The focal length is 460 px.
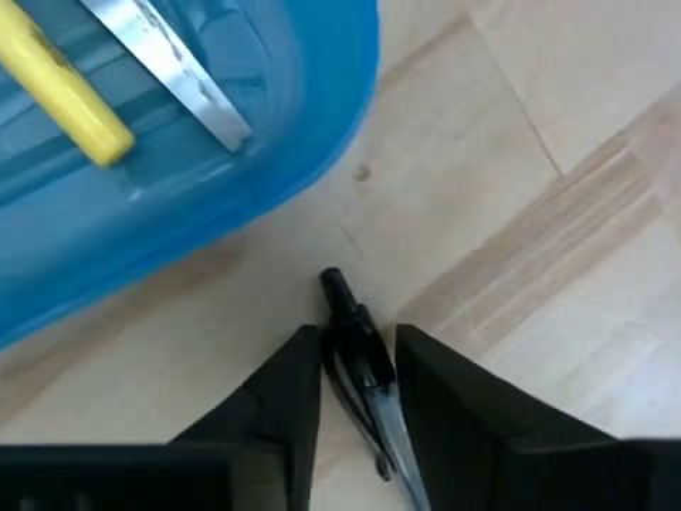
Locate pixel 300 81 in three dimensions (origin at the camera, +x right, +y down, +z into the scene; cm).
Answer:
(-0.9, -3.7, 9.7)

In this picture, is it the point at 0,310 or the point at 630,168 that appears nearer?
the point at 0,310

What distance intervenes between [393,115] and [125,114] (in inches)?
2.24

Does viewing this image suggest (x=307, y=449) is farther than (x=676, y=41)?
No

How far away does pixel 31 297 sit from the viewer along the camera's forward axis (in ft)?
0.296

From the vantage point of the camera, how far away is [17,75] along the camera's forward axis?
80 mm

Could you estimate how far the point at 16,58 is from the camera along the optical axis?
0.256 feet

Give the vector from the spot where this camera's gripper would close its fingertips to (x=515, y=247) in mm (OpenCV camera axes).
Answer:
(41, -22, 8)

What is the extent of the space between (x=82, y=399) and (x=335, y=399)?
58 millimetres

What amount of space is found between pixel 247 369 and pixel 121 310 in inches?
1.22

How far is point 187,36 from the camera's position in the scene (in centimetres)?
9.1

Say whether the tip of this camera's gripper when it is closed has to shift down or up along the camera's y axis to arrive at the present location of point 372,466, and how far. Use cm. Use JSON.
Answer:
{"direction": "down", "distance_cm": 3.3}

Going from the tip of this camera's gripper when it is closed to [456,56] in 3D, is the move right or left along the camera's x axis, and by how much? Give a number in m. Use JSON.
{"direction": "right", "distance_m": 0.023}

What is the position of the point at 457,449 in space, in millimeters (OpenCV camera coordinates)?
(18, 30, 73)

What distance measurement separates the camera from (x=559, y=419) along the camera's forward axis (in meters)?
0.064

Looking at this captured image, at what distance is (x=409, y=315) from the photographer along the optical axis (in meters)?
0.113

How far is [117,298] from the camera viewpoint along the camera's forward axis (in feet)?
0.313

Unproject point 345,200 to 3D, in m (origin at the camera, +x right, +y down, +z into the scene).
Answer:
(0.001, -0.012, 0.104)

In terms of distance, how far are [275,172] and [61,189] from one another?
0.044 m

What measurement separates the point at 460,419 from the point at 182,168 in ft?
0.234

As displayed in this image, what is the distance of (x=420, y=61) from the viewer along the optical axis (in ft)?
0.338

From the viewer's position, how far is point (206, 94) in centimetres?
9.1

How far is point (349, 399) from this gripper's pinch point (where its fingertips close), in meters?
0.014

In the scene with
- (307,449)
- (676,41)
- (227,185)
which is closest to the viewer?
(307,449)

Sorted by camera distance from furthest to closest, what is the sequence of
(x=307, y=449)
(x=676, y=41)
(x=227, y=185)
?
(x=676, y=41)
(x=227, y=185)
(x=307, y=449)

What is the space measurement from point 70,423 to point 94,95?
7.0cm

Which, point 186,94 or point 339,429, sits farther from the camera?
point 339,429
